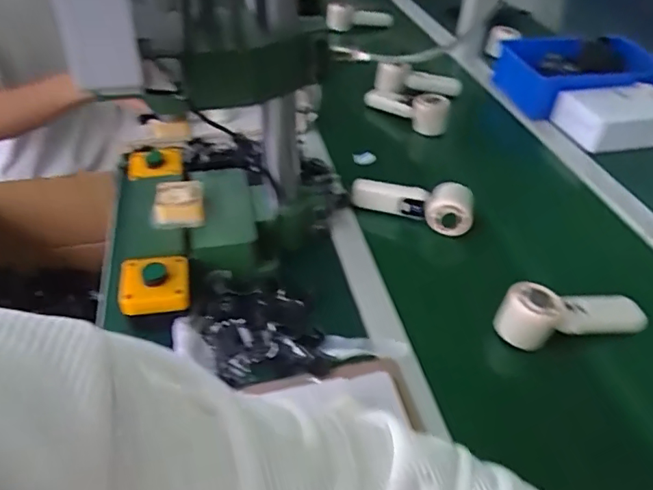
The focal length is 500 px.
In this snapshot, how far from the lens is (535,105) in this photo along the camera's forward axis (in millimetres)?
956

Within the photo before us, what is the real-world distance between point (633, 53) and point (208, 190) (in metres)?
0.903

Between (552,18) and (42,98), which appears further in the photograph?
(552,18)

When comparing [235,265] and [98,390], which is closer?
[98,390]

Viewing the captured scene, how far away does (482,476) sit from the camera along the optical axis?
0.269 metres

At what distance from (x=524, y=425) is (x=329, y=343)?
22.5 cm

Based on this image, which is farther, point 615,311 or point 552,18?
point 552,18

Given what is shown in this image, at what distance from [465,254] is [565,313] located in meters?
0.209

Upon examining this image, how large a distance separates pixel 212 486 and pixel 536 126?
0.941 meters

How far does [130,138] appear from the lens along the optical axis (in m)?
0.886

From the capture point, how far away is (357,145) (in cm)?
91.7

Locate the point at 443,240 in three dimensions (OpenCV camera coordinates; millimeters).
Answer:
(171, -6, 737)

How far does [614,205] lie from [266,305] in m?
0.574

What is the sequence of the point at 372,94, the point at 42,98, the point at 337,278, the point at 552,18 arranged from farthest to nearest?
the point at 552,18 → the point at 372,94 → the point at 42,98 → the point at 337,278

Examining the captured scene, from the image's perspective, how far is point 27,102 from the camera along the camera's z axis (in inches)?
30.93

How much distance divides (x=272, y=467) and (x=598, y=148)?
857 millimetres

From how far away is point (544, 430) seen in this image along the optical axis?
51.5cm

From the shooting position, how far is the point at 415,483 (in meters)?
0.249

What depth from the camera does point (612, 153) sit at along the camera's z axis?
0.877m

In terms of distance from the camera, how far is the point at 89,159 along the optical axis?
39.15 inches

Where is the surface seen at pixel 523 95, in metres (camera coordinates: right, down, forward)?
(0.376, -0.286, 0.967)

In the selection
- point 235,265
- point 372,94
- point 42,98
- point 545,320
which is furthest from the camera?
point 372,94

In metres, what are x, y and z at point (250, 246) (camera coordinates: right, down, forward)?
(-0.090, 0.001, 0.597)
